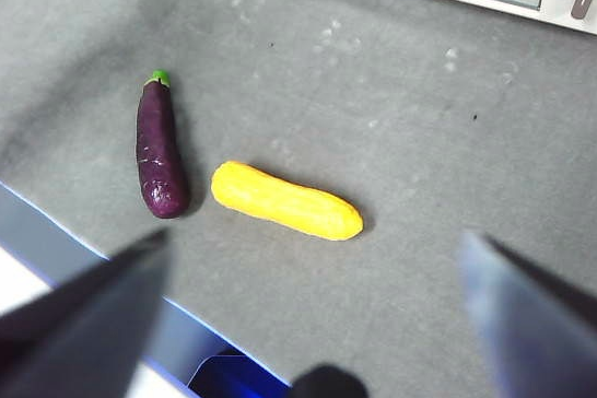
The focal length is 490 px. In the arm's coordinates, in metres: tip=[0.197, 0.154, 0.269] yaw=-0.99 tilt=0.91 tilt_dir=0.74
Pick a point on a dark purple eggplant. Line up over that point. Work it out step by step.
Dark purple eggplant: pixel (161, 170)
Spot straight below the gripper: (389, 357)
Error right in the image ≈ -0.183 m
Error up in the image ≈ 0.148 m
Image right, in the arm's axes = (cos(yaw), sin(yaw)) = (cos(-0.99), sin(-0.99)) = (0.549, -0.836)
Image up, in the arm's axes = (-sin(yaw), cos(yaw)) = (0.836, 0.549)
Move = error right × image right + error up × image up = -0.183 × (0.549, -0.836) + 0.148 × (0.836, 0.549) = (0.023, 0.234) m
Target = tip + move = (0.197, 0.154) + (0.023, 0.234) = (0.220, 0.388) m
Length of the move = √(0.023² + 0.234²) = 0.235 m
Lined up to begin with (within 0.02 m)? 0.235 ≥ 0.02, so no
